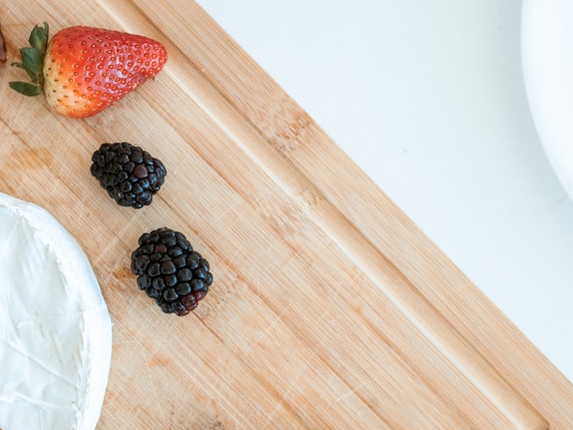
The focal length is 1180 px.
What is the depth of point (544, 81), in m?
0.44
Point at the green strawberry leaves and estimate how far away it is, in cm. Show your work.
Position in the image: (32, 62)
Edges: (24, 95), (42, 23)
Size in the image = √((42 − 24)² + (95 − 23)²) = 74 px
Real size ≈ 2.6 cm
Distance = focal length × real size / size in the image = 1180 × 2.6 / 74 = 41.5 cm
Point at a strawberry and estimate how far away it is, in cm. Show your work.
Position in the image: (86, 67)
Edges: (10, 83), (166, 57)
Size in the image = √((166 − 10)² + (83 − 57)²) = 158 px
Real size ≈ 5.5 cm
Distance = focal length × real size / size in the image = 1180 × 5.5 / 158 = 41.1 cm
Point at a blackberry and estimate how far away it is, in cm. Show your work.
Position in the image: (170, 271)
Edges: (143, 234), (195, 306)
Size in the image = √((195 − 143)² + (306 − 234)²) = 89 px
Real size ≈ 3.1 cm
Distance = focal length × real size / size in the image = 1180 × 3.1 / 89 = 41.1 cm
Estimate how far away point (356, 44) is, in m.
0.46
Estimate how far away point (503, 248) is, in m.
0.46
